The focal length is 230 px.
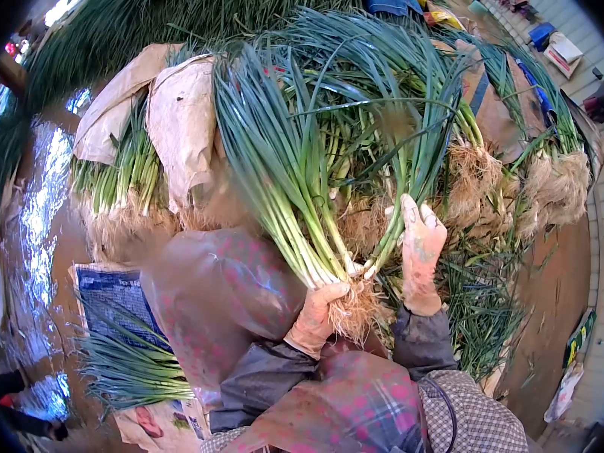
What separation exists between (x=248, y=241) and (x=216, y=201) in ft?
0.654

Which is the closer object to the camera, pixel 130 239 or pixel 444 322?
pixel 444 322

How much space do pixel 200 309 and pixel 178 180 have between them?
1.017 feet

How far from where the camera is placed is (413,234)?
0.287 m

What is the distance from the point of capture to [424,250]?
0.277 m

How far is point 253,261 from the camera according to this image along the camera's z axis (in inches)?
13.99

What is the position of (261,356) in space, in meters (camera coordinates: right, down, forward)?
(-0.062, 0.195, 0.308)

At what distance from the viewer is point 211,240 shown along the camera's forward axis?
1.123 feet

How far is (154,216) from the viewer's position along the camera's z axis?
1.733 feet

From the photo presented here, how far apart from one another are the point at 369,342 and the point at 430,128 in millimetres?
412

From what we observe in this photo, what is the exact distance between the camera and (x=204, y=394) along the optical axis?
1.064ft

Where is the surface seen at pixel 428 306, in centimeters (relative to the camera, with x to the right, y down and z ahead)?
(18.0, 11.3, 28.3)

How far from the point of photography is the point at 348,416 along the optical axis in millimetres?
181

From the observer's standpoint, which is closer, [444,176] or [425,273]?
[425,273]

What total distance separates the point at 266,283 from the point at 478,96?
0.740 m

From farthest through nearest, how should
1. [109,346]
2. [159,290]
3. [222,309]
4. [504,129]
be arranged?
[109,346], [504,129], [222,309], [159,290]

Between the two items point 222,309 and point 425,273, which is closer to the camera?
point 425,273

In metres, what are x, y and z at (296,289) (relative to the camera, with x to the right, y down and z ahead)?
(-0.009, 0.107, 0.385)

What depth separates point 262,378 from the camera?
0.977 feet

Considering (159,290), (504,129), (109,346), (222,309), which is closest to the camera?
(159,290)

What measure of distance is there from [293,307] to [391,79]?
0.453 metres

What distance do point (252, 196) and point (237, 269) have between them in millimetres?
153

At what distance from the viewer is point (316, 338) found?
0.332m
